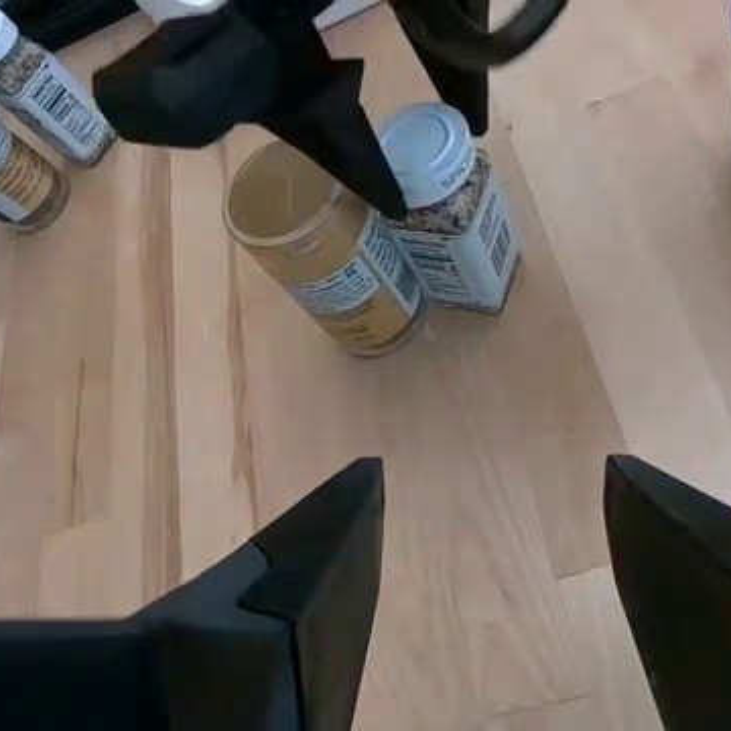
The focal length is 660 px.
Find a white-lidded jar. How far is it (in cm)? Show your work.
Pixel: (19, 72)
Opposite edges: (13, 110), (56, 62)
Apparent size = sqrt((56 - 13)^2 + (110 - 62)^2) = 64 px
True size ≈ 4.5 cm
Distance from the camera = focal length * true size / apparent size = 660 * 4.5 / 64 = 46.4 cm
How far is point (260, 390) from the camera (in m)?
0.371
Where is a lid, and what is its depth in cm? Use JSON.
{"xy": [431, 151], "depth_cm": 26.0}
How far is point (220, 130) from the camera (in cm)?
17.5
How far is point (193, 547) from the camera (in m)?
0.344
